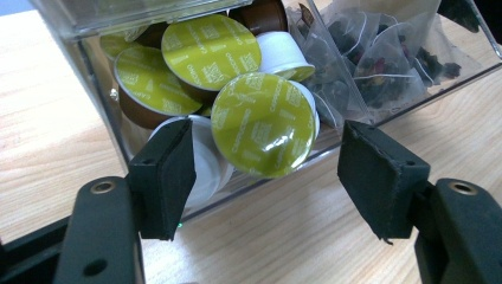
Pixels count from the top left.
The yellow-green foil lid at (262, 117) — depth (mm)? Approximately 124 mm
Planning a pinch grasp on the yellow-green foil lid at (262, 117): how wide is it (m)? Approximately 0.052 m
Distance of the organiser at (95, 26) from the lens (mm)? Approximately 105 mm
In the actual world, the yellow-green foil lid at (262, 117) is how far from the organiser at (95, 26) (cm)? Approximately 8.1 cm
